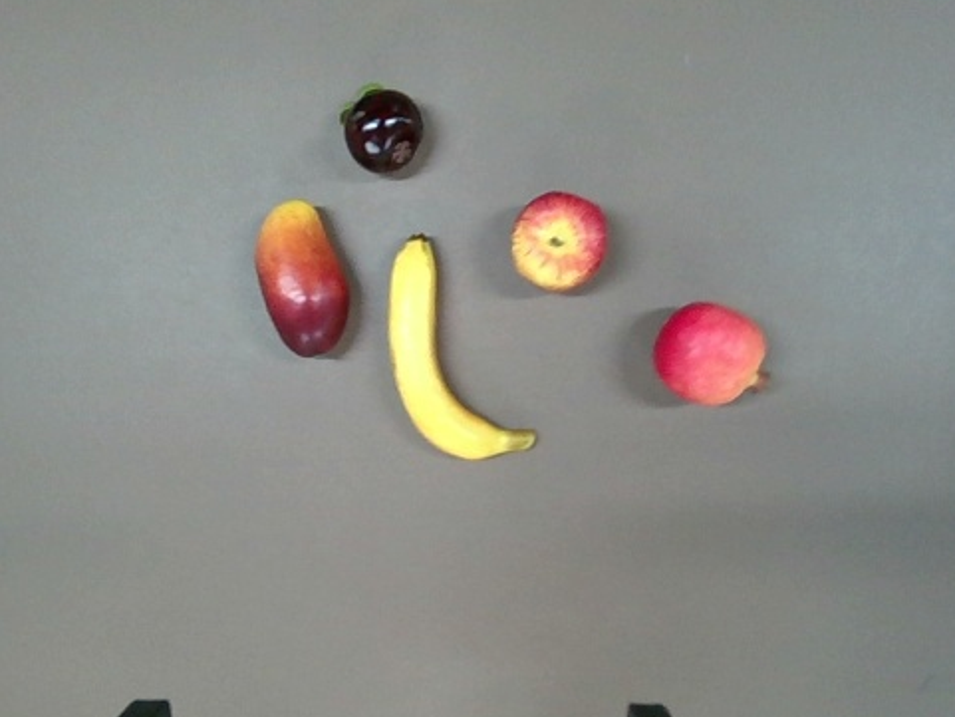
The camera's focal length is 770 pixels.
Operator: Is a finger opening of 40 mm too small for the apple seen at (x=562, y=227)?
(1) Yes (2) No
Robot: 1
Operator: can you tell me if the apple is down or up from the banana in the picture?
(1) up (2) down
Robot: 1
